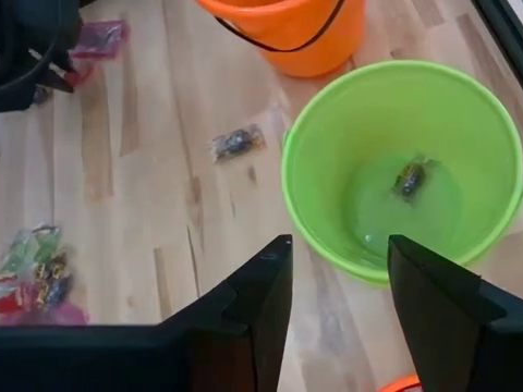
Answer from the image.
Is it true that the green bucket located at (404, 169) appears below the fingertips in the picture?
no

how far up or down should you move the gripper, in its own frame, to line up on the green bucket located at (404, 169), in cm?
down 4 cm

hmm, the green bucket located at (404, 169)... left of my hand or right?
right

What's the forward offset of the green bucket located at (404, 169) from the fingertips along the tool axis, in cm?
22 cm

